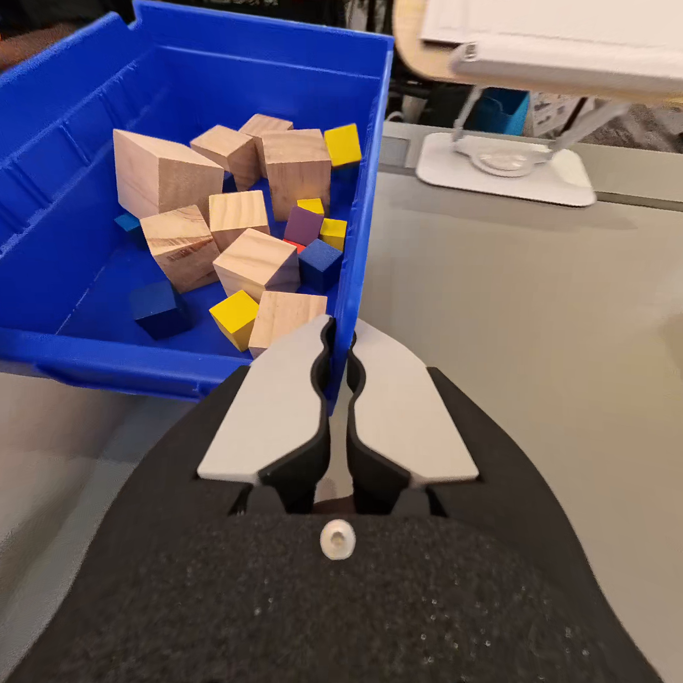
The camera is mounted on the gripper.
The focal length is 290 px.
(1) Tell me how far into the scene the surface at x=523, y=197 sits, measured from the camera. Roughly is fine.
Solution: The camera is 36 centimeters from the surface at x=523, y=197.
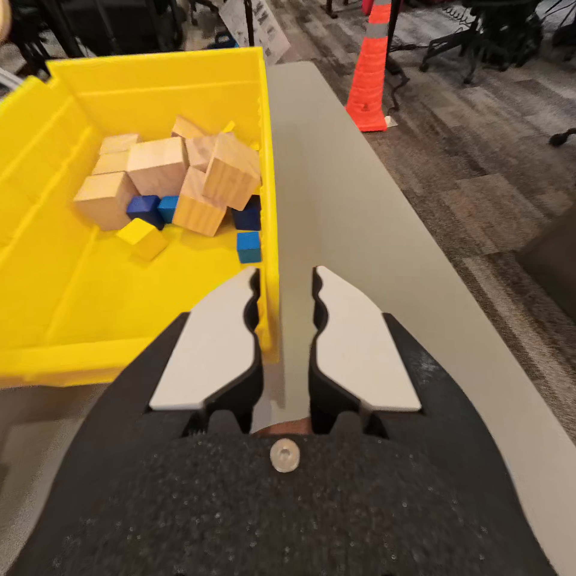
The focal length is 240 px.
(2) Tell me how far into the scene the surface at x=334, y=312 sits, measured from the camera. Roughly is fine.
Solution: The camera is 9 centimeters from the surface at x=334, y=312.
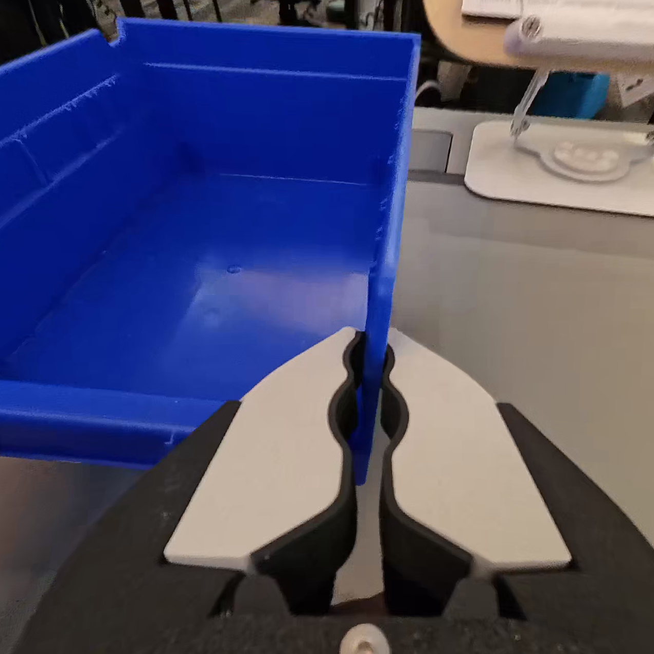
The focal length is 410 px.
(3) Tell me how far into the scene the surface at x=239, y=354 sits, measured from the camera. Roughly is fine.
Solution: The camera is 23 centimeters from the surface at x=239, y=354.
